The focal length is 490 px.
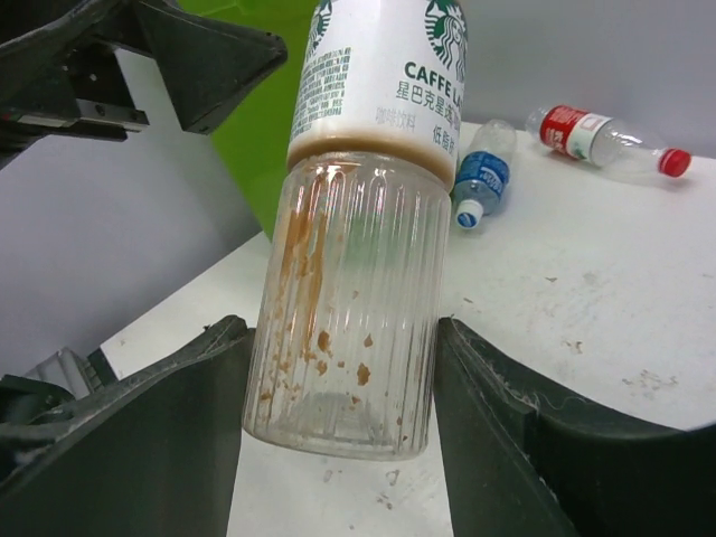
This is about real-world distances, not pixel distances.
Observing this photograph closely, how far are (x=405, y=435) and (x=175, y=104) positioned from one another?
22.8 cm

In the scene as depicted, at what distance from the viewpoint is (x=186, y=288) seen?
74.4 cm

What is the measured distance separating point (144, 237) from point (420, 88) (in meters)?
0.686

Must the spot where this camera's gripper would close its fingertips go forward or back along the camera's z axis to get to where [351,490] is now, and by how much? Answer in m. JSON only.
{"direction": "forward", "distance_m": 0.265}

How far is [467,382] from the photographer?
10.3 centimetres

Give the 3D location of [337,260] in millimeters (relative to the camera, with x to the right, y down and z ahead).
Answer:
(-5, -2, 117)

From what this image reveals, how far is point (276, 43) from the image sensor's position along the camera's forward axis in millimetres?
235

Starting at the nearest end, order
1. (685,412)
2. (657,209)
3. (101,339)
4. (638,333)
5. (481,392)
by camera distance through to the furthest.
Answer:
(481,392)
(685,412)
(638,333)
(657,209)
(101,339)

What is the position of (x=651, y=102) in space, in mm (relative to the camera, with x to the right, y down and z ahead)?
(382, -216, 631)

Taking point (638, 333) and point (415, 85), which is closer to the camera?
point (415, 85)

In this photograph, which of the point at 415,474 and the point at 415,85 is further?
the point at 415,474

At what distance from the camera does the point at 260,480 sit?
44.9cm

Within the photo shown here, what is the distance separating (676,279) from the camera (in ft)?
1.585

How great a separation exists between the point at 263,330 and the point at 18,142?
21.6 cm

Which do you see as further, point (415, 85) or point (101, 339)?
point (101, 339)

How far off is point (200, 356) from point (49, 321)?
2.304 ft

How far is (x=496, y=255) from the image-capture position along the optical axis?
1.936 ft

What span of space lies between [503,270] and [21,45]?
1.640ft

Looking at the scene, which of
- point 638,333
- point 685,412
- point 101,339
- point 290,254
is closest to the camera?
point 290,254

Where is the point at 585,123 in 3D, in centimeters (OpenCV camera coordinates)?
(30.0, -19.1, 64.1)

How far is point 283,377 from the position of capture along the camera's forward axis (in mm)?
114

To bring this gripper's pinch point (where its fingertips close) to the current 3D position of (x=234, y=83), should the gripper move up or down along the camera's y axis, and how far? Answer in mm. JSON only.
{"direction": "up", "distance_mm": 113}

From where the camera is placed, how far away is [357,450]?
0.108 meters

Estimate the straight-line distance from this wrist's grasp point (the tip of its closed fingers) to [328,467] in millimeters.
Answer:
332

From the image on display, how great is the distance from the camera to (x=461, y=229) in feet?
2.119

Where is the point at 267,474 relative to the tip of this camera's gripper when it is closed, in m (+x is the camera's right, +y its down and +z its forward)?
(-0.079, 0.175, 0.301)
